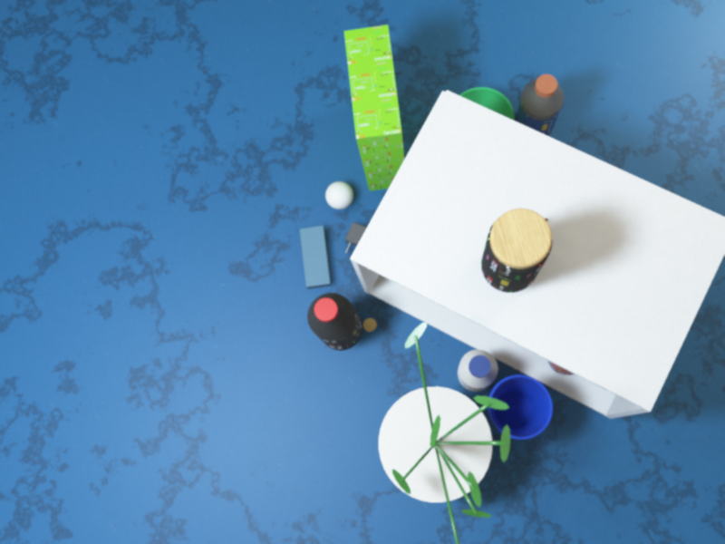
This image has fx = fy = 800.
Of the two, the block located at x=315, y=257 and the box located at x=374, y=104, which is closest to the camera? the box
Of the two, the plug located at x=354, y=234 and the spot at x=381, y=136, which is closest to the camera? the spot at x=381, y=136
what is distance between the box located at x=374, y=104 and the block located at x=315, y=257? around 0.28 meters
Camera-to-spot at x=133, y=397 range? around 1.24 meters
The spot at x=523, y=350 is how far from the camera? around 1.19 meters
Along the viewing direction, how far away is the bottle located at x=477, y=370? around 1.09 meters
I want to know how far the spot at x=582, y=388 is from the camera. around 1.17 meters
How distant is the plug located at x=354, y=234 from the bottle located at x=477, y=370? around 0.30 meters
